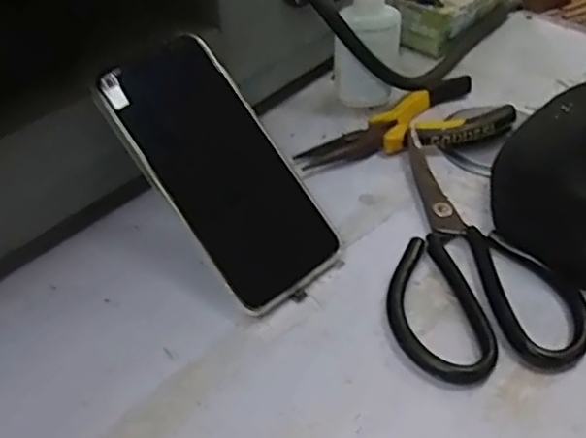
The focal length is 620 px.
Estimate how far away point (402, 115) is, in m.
0.440
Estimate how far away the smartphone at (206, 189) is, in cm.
36.3
